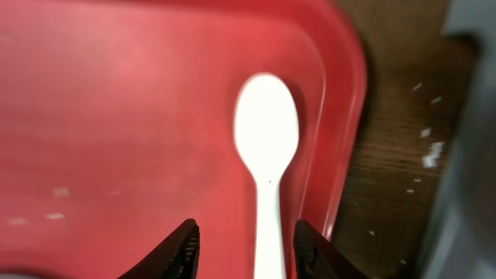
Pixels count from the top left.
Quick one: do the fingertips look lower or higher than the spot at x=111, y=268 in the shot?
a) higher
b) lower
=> a
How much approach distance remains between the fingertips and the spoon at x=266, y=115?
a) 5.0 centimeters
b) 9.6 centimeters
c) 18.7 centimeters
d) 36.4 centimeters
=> a
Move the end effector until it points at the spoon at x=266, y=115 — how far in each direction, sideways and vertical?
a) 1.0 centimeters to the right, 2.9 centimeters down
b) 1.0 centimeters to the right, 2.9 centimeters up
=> b
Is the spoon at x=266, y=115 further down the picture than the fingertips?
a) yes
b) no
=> b
